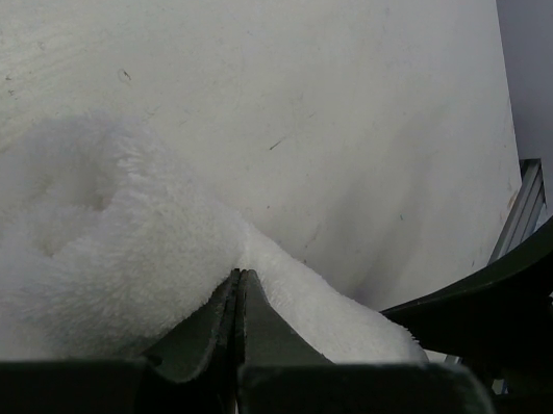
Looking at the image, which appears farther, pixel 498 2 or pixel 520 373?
pixel 498 2

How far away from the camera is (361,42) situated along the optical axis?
0.261m

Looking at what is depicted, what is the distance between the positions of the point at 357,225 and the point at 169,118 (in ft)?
0.484

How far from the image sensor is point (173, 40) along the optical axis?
162 millimetres

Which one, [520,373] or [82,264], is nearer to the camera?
[82,264]

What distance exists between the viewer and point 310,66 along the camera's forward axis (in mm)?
225

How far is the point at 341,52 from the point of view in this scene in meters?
0.244

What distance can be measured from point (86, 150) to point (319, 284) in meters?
0.099

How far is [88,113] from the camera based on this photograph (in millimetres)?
138

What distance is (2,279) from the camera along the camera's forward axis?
0.362 feet

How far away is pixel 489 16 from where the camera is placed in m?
0.439

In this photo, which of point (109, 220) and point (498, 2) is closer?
point (109, 220)

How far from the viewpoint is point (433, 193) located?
1.137ft

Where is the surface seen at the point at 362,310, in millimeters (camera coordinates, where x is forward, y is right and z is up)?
(173, 37, -44)

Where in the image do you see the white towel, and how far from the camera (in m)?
(80,236), 0.112 m

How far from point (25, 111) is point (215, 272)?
7.8 centimetres

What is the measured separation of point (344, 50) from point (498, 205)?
1.090ft

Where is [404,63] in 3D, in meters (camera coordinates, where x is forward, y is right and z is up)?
(0.303, 0.095, 0.106)
